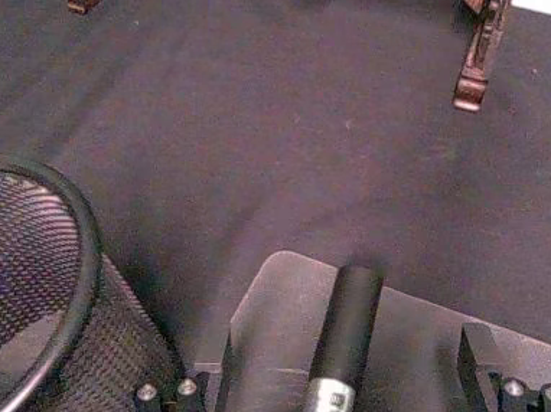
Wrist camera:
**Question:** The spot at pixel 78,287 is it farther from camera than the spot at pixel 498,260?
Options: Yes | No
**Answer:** No

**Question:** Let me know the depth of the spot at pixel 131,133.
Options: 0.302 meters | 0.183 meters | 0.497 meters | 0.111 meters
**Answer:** 0.302 meters

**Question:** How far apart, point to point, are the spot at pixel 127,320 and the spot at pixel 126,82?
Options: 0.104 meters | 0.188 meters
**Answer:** 0.188 meters

